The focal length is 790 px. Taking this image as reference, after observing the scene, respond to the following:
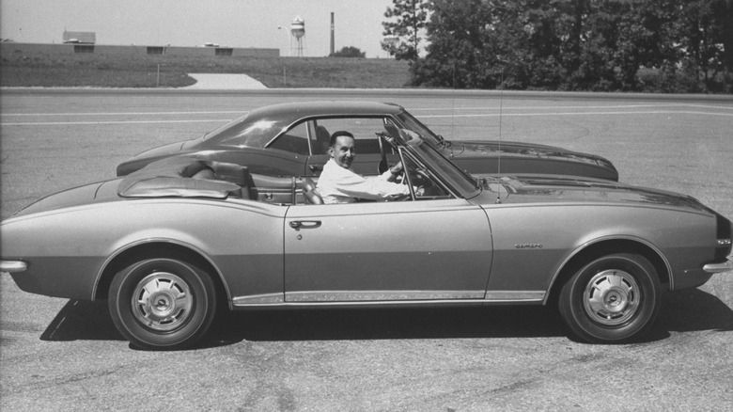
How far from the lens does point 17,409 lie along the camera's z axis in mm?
3895

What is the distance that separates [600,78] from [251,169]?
3260 centimetres

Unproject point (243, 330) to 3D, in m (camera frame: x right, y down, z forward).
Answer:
(-0.79, 0.80, 5.08)

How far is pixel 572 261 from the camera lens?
465 cm

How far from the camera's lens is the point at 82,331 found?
506 centimetres

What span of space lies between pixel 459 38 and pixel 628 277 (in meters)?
35.2

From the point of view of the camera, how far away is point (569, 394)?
405cm

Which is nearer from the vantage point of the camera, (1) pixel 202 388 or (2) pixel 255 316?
(1) pixel 202 388

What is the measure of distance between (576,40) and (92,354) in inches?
1414

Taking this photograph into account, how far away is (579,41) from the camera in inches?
1481

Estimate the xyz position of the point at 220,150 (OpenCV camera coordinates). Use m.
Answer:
(-1.39, -0.52, 7.56)

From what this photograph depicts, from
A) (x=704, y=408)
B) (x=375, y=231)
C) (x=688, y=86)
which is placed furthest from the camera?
(x=688, y=86)

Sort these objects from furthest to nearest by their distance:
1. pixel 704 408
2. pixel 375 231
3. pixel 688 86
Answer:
1. pixel 688 86
2. pixel 375 231
3. pixel 704 408

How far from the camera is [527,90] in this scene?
117 feet

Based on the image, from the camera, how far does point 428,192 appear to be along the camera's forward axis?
4.85m

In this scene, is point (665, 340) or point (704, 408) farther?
point (665, 340)

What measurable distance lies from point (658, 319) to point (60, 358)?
12.3 feet

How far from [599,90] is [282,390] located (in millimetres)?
35289

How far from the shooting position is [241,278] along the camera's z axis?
4.59 m

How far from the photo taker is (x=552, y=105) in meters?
24.9

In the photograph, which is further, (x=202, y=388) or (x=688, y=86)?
(x=688, y=86)

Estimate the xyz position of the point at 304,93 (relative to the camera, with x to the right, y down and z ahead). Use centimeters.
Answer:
(-234, -421, 2966)

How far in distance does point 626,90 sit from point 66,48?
57936 millimetres
